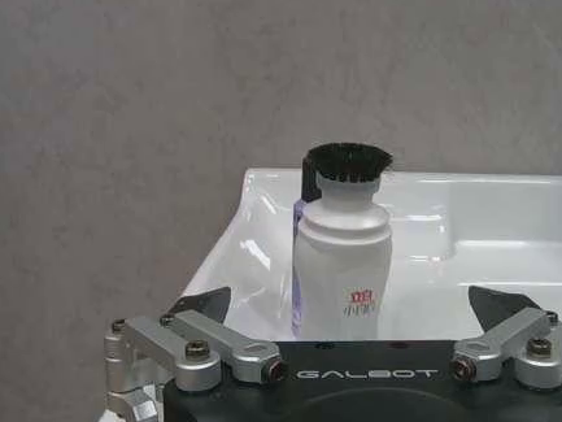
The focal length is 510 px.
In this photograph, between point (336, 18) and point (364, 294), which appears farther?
point (336, 18)

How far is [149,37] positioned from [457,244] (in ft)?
1.256

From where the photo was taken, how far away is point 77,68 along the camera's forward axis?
1.787ft

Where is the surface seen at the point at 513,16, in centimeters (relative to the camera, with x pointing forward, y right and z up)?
(48.4, 23.5, 19.7)

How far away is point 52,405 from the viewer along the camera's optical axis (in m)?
0.665

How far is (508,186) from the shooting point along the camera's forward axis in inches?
20.01

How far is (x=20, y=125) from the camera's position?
0.568 meters

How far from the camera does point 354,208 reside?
20.7 cm

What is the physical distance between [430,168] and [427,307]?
16.9 centimetres

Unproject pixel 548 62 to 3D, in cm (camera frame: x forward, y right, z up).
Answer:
(49.3, 27.6, 15.2)

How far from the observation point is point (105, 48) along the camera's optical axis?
53.6cm

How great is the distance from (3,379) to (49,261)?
0.564ft

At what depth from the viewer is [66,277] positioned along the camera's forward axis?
614 mm

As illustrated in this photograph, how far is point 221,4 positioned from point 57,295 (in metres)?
0.382

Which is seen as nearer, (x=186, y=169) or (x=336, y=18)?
(x=336, y=18)

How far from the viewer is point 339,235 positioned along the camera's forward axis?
0.207m

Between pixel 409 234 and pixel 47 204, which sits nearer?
pixel 409 234

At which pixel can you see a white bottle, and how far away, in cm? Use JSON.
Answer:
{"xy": [344, 262], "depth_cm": 20.8}
